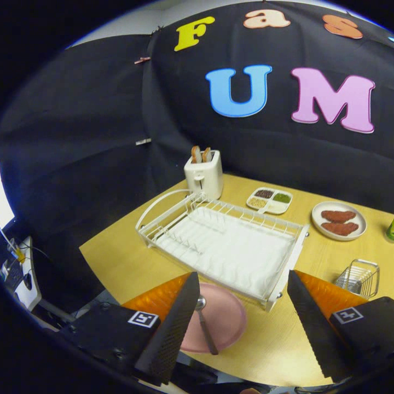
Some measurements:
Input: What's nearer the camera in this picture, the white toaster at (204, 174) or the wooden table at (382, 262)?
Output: the wooden table
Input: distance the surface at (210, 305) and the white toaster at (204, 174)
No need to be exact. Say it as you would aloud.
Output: four hundred seventy-eight millimetres
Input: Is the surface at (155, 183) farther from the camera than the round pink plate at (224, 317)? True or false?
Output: true
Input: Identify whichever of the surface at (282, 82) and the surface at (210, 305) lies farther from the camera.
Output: the surface at (282, 82)
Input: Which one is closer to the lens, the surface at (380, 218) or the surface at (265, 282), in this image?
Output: the surface at (265, 282)
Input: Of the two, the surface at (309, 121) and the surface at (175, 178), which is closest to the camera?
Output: the surface at (309, 121)
